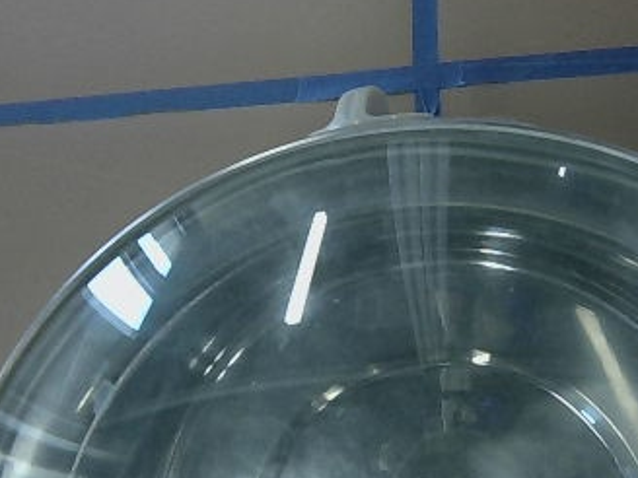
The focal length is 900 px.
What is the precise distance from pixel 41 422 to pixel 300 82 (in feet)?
0.59

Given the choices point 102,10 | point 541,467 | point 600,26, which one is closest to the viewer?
point 541,467

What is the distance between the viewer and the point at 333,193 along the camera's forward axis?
0.22 metres

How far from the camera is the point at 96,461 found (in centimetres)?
23.4

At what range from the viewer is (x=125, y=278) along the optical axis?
8.87 inches

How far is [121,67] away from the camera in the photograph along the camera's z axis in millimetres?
370

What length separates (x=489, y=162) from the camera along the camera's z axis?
21.0cm

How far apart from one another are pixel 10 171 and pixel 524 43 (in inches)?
8.23

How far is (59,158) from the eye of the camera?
0.37m

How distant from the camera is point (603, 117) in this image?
33.2 centimetres

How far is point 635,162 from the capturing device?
19.6 centimetres

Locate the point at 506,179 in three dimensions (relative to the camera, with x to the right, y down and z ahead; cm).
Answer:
(4.4, -1.4, 21.1)

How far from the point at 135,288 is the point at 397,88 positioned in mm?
159

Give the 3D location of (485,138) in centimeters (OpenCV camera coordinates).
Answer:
(3.8, -2.3, 20.6)

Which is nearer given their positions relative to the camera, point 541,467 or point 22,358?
point 22,358

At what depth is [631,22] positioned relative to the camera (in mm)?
334

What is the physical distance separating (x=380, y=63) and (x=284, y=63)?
37 mm

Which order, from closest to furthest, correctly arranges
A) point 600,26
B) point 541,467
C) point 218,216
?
point 218,216 → point 541,467 → point 600,26

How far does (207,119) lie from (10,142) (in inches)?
3.20

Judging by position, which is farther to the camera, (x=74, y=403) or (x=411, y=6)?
(x=411, y=6)

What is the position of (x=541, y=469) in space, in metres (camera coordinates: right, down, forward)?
(0.062, 0.064, 0.244)

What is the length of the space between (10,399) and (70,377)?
14 millimetres

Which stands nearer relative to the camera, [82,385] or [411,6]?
[82,385]
